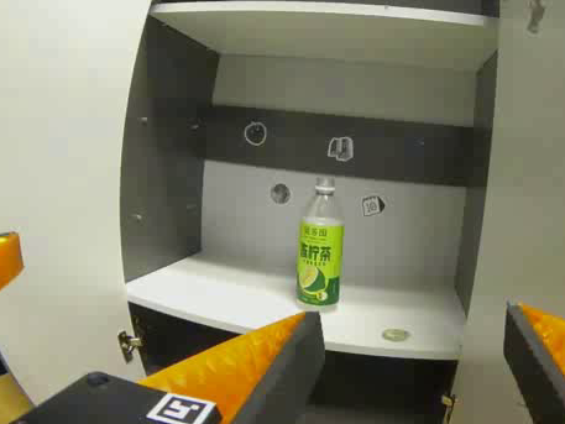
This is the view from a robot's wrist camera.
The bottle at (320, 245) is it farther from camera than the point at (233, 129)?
no

